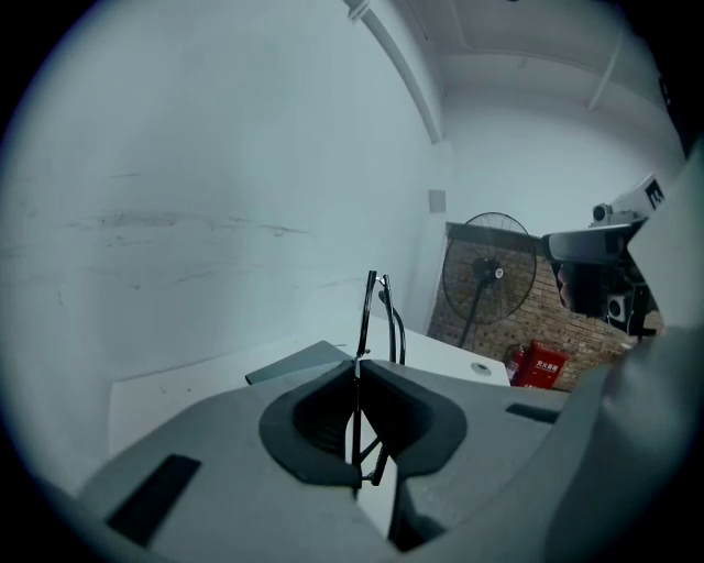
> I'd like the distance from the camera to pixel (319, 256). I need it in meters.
0.493 meters
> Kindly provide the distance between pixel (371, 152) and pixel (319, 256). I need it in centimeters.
47.2 centimeters
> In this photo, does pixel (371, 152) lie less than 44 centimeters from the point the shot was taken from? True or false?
False
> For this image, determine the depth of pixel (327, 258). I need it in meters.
0.521 meters
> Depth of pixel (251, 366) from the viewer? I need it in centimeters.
30.9 centimeters
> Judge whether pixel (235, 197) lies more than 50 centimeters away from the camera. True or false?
False
